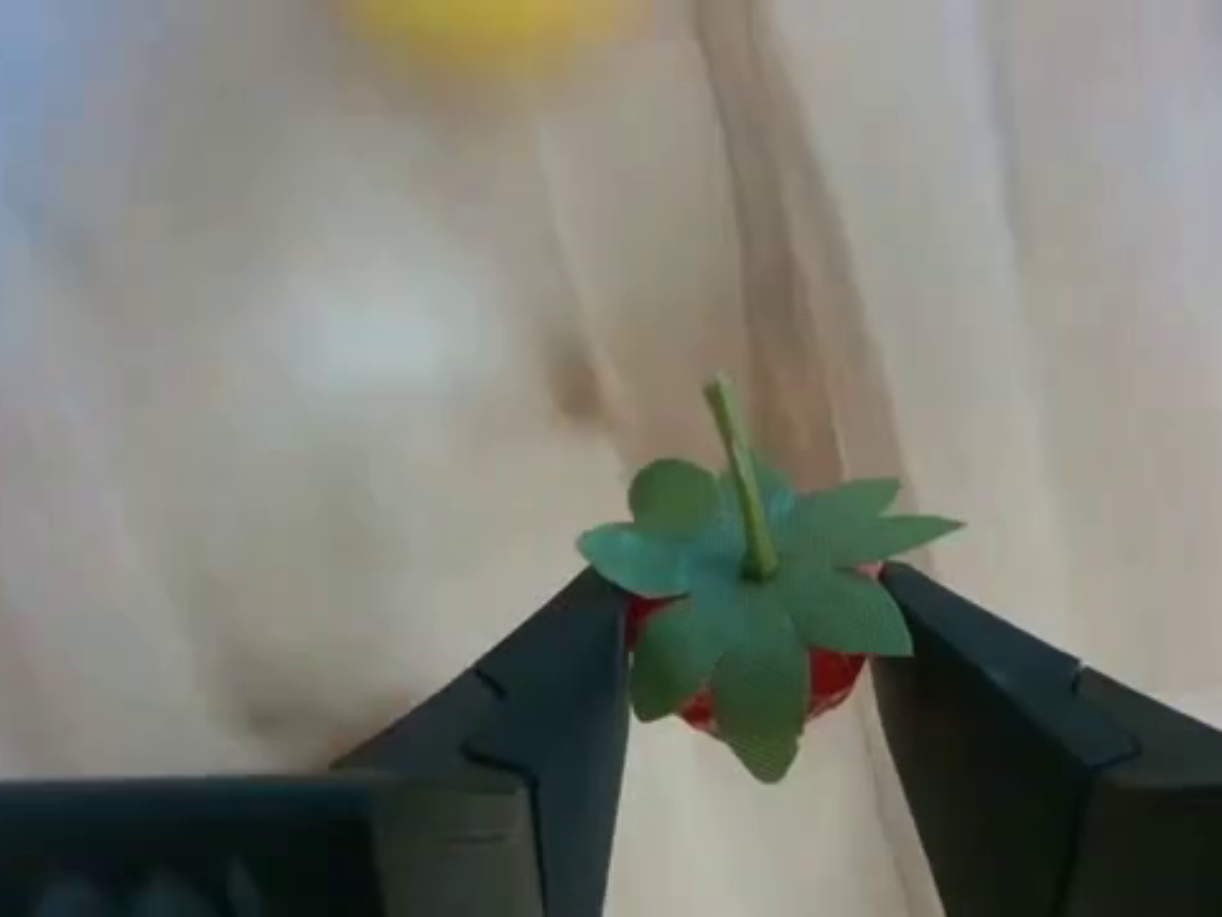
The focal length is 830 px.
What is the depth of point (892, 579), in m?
0.100
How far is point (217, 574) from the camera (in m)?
0.162
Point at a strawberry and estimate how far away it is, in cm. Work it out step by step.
Location: (742, 559)
Edge pixels: (632, 520), (867, 658)
Apparent span = √((867 − 632)² + (658 − 520)²) = 273 px
Actual span ≈ 3.2 cm
Depth = focal length × actual span ÷ apparent span = 830 × 3.2 ÷ 273 = 9.7 cm
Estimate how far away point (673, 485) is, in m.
0.104
